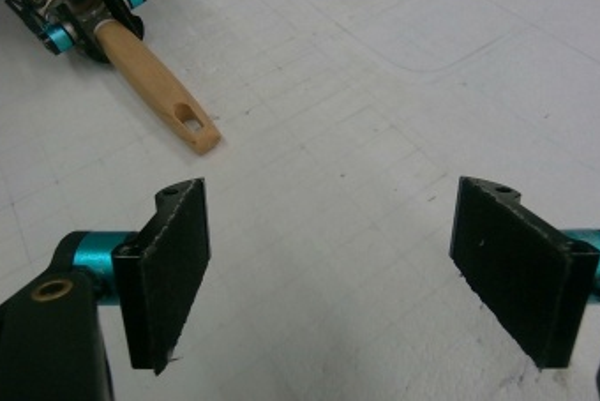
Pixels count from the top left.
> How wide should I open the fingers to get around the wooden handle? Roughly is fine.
For the wooden handle, the width is 0.02 meters.
